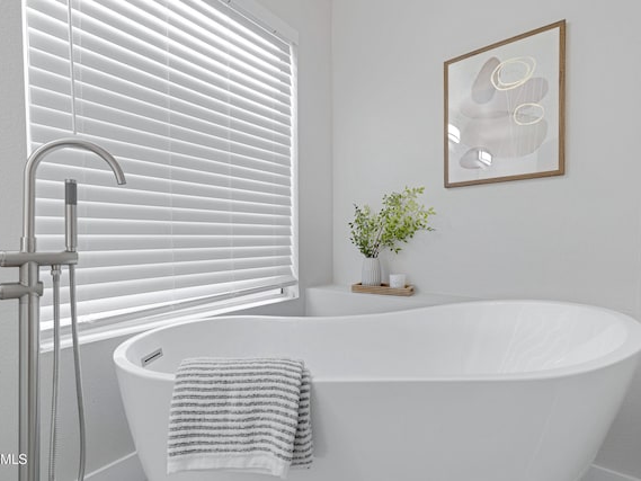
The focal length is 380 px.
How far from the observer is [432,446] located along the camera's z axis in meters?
0.93

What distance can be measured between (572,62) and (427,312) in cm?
127

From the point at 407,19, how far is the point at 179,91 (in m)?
1.43

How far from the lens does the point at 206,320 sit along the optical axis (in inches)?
62.7

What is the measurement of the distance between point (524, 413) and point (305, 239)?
162 cm

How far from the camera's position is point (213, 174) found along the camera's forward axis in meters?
1.78

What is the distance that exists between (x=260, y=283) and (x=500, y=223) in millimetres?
1281

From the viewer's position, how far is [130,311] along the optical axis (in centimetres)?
144

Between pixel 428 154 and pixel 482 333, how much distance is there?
1.01 metres

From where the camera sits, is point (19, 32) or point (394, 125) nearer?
point (19, 32)

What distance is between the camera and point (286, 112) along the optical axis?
227 cm

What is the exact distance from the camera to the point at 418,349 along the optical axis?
1.76m

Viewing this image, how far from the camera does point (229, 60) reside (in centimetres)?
185

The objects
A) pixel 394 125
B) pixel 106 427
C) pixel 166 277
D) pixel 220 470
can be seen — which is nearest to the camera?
pixel 220 470

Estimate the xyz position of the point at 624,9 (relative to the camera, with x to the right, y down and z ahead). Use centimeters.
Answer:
(123, -94, 158)

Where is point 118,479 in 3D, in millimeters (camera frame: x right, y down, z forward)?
(-735, 869, 1351)

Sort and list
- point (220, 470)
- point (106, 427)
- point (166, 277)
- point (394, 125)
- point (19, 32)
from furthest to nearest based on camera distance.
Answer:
point (394, 125) > point (166, 277) > point (106, 427) > point (19, 32) > point (220, 470)

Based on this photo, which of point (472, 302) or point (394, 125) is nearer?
point (472, 302)

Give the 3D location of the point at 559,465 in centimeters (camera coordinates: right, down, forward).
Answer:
(60, 56, 97)

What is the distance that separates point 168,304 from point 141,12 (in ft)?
3.88

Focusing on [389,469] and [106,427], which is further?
[106,427]

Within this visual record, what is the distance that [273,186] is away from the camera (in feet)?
7.05

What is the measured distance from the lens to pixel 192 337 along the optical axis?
1.52 m
